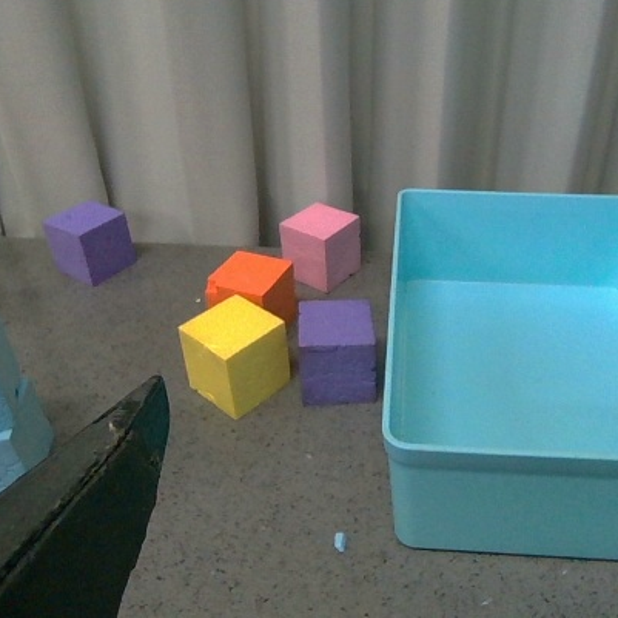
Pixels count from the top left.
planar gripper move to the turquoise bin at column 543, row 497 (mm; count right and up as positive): +93, -212
